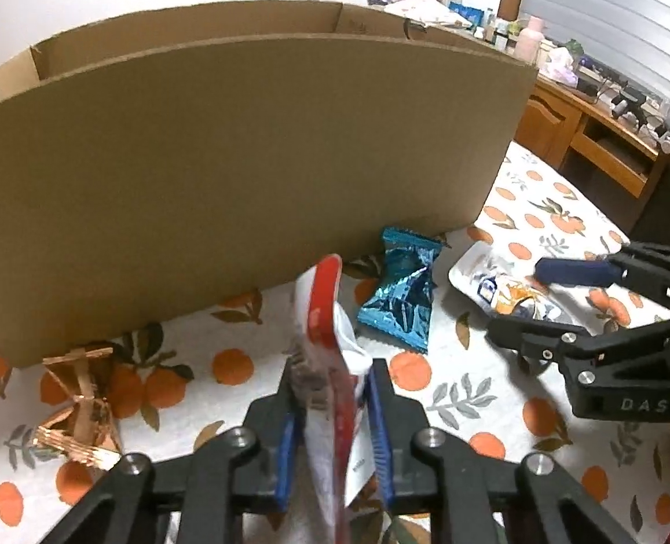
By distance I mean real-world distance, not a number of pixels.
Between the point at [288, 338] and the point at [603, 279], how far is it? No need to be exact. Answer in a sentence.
Taking depth into account, the point at [603, 279] and the point at [288, 338] are 19 centimeters apart.
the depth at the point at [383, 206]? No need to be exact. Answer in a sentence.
By my estimate, the point at [383, 206] is 18 centimeters from the camera.
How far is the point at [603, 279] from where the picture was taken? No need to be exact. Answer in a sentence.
Along the camera's viewing axis, the point at [603, 279] is 17 centimeters out.
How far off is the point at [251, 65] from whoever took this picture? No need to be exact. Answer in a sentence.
The point at [251, 65] has a depth from the camera of 9 centimeters.
